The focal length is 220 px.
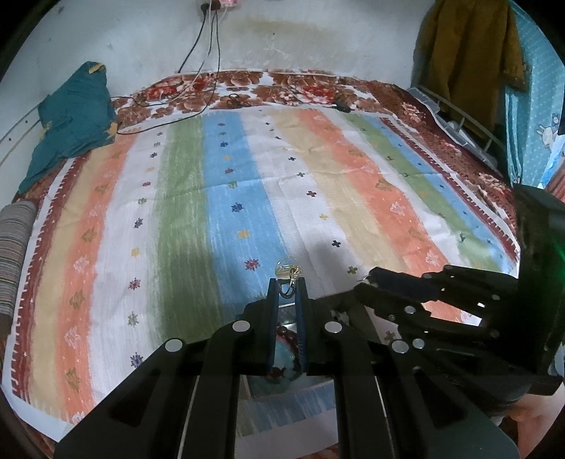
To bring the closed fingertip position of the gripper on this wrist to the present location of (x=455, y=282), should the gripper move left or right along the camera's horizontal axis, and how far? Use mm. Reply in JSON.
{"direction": "right", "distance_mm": 131}

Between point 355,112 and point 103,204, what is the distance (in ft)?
3.030

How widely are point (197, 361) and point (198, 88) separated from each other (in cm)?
99.0

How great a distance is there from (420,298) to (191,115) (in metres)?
0.770

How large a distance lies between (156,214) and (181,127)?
36.0 cm

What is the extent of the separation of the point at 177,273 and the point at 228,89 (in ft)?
2.601

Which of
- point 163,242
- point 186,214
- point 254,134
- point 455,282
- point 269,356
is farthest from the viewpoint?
point 254,134

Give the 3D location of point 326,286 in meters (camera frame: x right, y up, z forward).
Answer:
(0.058, -0.078, 0.303)

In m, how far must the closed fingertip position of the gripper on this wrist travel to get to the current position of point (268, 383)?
0.158

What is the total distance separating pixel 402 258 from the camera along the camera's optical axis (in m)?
0.346

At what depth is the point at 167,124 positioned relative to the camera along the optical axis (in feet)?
1.820

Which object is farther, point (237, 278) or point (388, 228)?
point (388, 228)

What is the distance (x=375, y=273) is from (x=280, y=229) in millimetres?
215

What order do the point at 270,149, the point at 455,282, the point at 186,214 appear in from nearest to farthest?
the point at 455,282 → the point at 186,214 → the point at 270,149

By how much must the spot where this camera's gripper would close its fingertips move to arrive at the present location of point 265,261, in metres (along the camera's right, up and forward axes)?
(-0.031, -0.007, 0.189)

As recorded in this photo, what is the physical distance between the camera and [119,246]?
28.9 cm

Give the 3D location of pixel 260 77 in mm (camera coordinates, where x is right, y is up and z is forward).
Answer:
(-113, 681, 769)

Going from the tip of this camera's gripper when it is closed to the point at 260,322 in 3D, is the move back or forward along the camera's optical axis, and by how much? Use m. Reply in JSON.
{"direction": "back", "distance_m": 0.045}

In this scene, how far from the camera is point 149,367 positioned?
2.03 inches

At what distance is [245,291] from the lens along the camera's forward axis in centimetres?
28.5

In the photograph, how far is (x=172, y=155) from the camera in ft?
1.492

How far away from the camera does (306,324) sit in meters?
0.083

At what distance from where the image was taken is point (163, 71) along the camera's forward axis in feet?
2.125

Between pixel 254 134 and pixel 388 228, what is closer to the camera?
pixel 388 228

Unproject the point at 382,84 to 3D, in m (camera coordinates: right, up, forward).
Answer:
(0.540, 0.827, 0.916)

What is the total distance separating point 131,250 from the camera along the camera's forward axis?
290mm

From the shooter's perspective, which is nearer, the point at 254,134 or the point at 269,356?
the point at 269,356
